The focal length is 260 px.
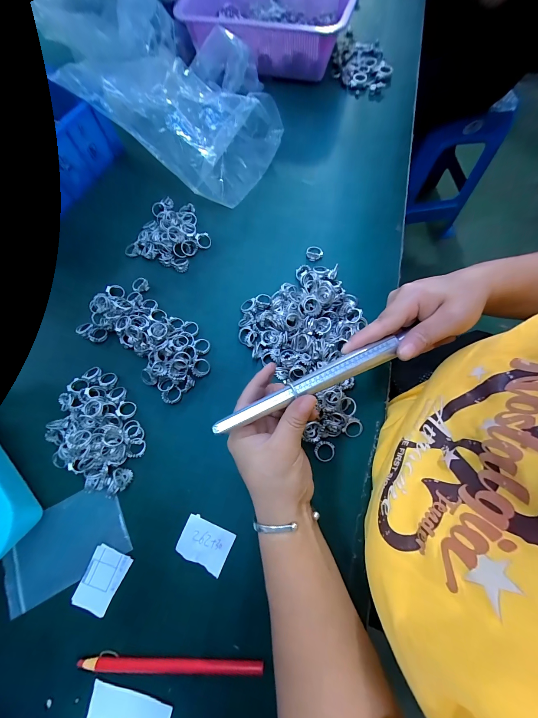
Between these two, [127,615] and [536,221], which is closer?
[127,615]

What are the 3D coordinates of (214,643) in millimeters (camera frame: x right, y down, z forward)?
(-50, 264, 246)

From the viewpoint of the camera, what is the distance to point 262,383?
238mm

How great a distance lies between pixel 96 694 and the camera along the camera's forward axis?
0.235m

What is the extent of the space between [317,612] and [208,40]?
32.74 inches

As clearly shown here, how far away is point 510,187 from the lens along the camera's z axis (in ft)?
3.328

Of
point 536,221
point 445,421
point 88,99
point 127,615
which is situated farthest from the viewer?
point 536,221

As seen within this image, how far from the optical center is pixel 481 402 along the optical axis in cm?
18.8

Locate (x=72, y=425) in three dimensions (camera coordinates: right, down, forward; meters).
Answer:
(-0.227, 0.077, 0.305)

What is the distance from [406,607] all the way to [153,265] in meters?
0.444

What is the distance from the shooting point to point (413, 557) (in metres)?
0.157

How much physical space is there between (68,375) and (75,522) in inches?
6.77

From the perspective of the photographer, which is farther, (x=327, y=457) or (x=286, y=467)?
(x=327, y=457)

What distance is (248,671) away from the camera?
9.23 inches

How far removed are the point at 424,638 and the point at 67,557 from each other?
32.6cm

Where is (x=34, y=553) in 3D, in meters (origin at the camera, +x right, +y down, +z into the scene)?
(-0.245, 0.203, 0.276)

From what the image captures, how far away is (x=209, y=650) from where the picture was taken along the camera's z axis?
0.245 meters

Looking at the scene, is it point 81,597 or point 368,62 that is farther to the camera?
point 368,62

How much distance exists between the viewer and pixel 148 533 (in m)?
0.280

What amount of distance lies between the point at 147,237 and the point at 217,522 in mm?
392

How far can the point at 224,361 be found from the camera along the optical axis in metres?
0.338

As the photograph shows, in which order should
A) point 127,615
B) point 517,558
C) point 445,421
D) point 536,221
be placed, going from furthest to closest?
1. point 536,221
2. point 127,615
3. point 445,421
4. point 517,558

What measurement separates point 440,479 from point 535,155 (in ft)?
4.680
